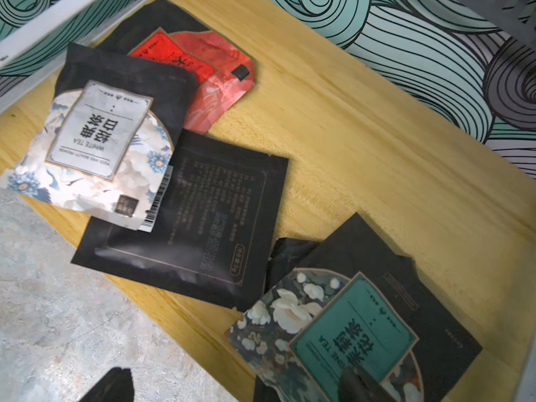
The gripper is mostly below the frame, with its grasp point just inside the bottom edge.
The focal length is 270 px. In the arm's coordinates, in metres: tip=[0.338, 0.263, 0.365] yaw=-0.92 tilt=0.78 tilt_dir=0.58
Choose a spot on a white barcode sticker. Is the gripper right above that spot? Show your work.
White barcode sticker: at (147, 226)
Where the gripper would land: (227, 367)
Error right in the picture ≈ -0.042 m
Error up in the picture ≈ 0.059 m
Picture right, in the arm's axes = (cos(yaw), sin(yaw)) = (cos(-0.92), sin(-0.92)) = (0.606, -0.796)
Picture up, in the arm's axes = (-sin(yaw), cos(yaw)) = (0.796, 0.606)
Move = error right × picture right + error up × picture up = -0.042 × (0.606, -0.796) + 0.059 × (0.796, 0.606) = (0.022, 0.069) m
New position = tip + move = (0.338, 0.263) + (0.022, 0.069) = (0.360, 0.332) m
Distance to move = √(0.022² + 0.069²) = 0.072 m
Lined up (within 0.02 m)? 0.072 ≥ 0.02, so no
